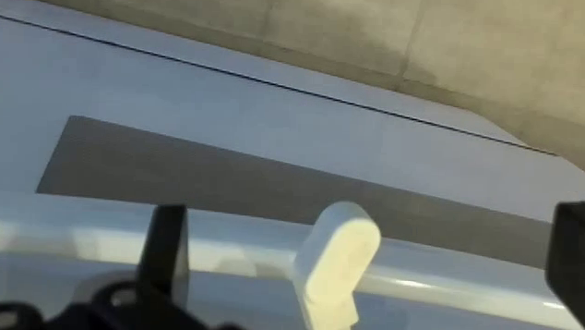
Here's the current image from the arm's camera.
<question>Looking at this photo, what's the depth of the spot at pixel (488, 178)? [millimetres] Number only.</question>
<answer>646</answer>
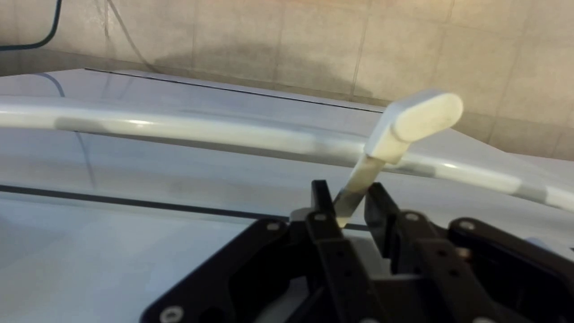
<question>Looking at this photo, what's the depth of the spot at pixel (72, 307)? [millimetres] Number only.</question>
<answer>111</answer>
